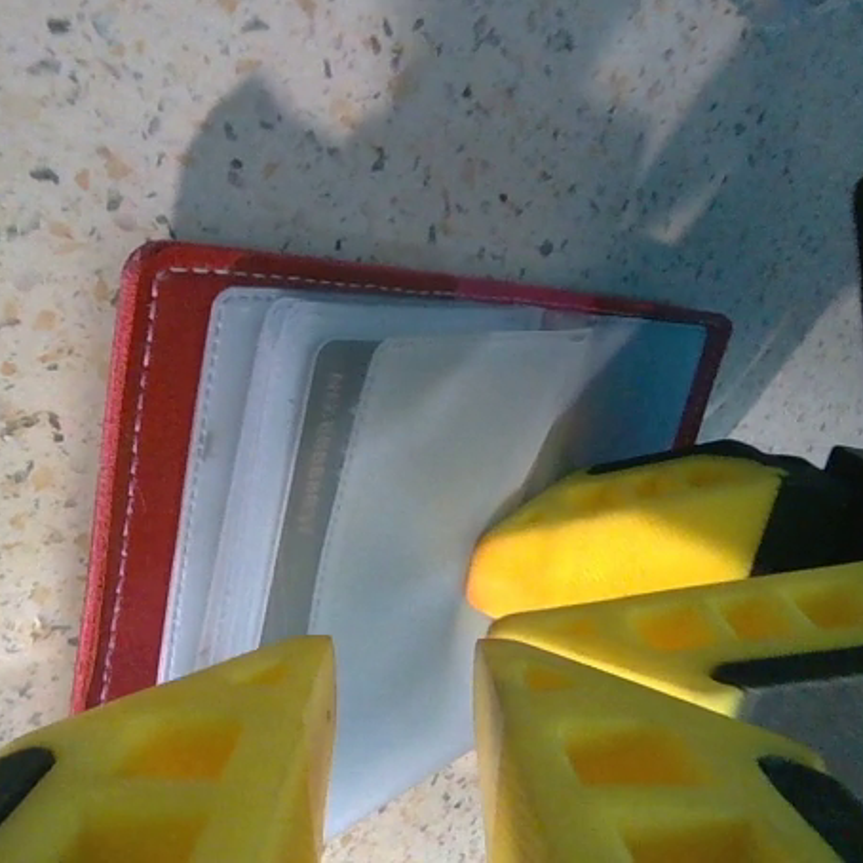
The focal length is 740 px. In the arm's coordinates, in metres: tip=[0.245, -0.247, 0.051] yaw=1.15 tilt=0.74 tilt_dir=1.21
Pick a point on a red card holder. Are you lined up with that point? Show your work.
Red card holder: pixel (172, 287)
Spot straight below the gripper: (273, 568)
Offset right in the picture ~ -0.010 m
Offset up in the picture ~ 0.046 m
Picture right, in the arm's axes = (cos(yaw), sin(yaw)) = (cos(1.15), sin(1.15)) = (0.408, 0.913)
Picture up, in the arm's axes = (-sin(yaw), cos(yaw)) = (-0.913, 0.408)
Move = offset right * picture right + offset up * picture up = -0.010 * (0.408, 0.913) + 0.046 * (-0.913, 0.408) = (-0.046, 0.010) m
Goal = tip + move = (0.245, -0.247) + (-0.046, 0.010) = (0.199, -0.237) m
Distance to move = sqrt((-0.046)**2 + 0.010**2) = 0.047 m
Lined up (within 0.02 m)? 0.047 >= 0.02, so no
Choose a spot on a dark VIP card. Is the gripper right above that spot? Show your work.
Dark VIP card: pixel (341, 369)
Spot straight below the gripper: (273, 568)
Offset right in the picture ~ 0.014 m
Offset up in the picture ~ 0.030 m
Picture right, in the arm's axes = (cos(yaw), sin(yaw)) = (cos(1.15), sin(1.15)) = (0.408, 0.913)
Picture up, in the arm's axes = (-sin(yaw), cos(yaw)) = (-0.913, 0.408)
Move = offset right * picture right + offset up * picture up = 0.014 * (0.408, 0.913) + 0.030 * (-0.913, 0.408) = (-0.022, 0.025) m
Goal = tip + move = (0.245, -0.247) + (-0.022, 0.025) = (0.223, -0.222) m
Distance to move = sqrt((-0.022)**2 + 0.025**2) = 0.033 m
Lined up (within 0.02 m)? 0.033 >= 0.02, so no
